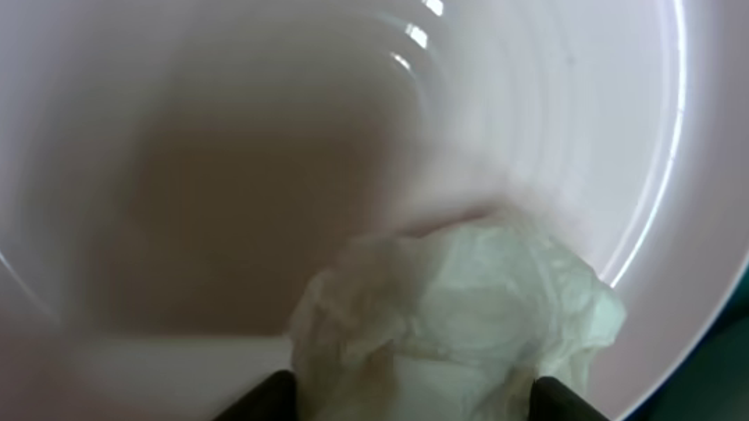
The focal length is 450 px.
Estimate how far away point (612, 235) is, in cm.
11.4
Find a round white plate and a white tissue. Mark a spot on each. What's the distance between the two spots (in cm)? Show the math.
Round white plate: pixel (225, 124), depth ≈ 9.6 cm
White tissue: pixel (445, 316), depth ≈ 8.5 cm
Offset in the image plane ≈ 6.0 cm
Depth offset = 9.6 - 8.5 = 1.1 cm
Straight-line distance = √(offset in the image plane² + depth offset²) = √(6.0² + 1.1²) = 6.1 cm
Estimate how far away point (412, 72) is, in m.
0.099
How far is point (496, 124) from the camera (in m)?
0.105
